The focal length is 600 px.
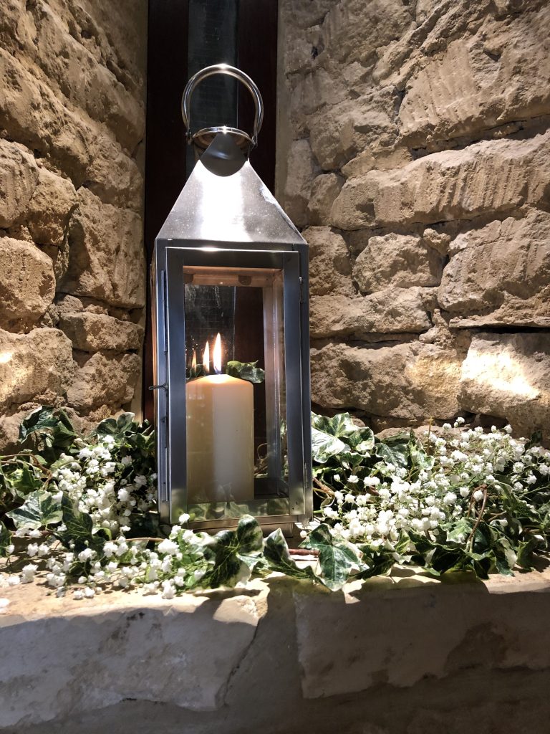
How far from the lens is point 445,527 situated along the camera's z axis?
2.75 ft

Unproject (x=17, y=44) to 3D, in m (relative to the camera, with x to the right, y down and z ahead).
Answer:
(-0.44, -0.55, 1.03)

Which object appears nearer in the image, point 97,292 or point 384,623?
point 384,623

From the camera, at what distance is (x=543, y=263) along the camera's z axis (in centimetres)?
114

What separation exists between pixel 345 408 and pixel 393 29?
2.85ft

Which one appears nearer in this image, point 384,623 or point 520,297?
point 384,623

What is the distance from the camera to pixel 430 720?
79 centimetres

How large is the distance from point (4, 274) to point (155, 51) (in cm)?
80

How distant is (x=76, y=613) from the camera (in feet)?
2.24

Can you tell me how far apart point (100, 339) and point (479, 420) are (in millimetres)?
817

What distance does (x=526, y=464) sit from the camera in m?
0.99

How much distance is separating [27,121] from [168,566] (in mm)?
799

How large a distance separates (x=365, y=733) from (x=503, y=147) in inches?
41.3

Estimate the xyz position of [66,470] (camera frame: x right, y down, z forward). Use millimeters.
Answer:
(-309, 153, 894)

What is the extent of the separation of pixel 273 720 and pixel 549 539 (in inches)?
18.6

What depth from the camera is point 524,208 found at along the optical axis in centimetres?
117

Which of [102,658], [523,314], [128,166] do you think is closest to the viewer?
[102,658]

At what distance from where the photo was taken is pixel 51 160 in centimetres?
113

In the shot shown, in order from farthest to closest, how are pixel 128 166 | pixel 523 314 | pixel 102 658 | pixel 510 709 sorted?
pixel 128 166, pixel 523 314, pixel 510 709, pixel 102 658

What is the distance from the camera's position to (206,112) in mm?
1477

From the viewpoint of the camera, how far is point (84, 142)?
123 cm

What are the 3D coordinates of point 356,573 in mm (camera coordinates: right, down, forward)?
(106, 267, 785)

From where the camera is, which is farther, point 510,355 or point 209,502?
point 510,355
